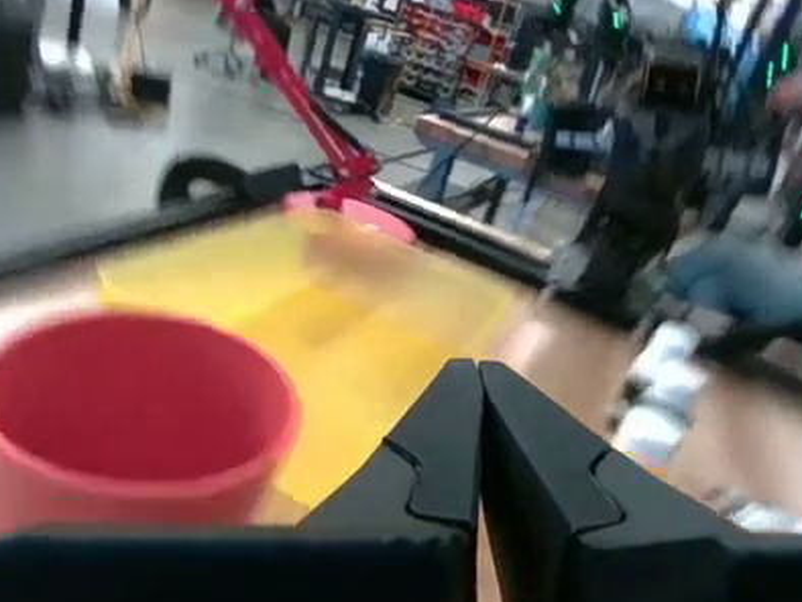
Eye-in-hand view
Would the red cup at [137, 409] be cut away before the middle if you cropped the photo bit by bit from its left side?
yes
Coming at the red cup from the side opposite the gripper: is that from the left or right in the image?
left
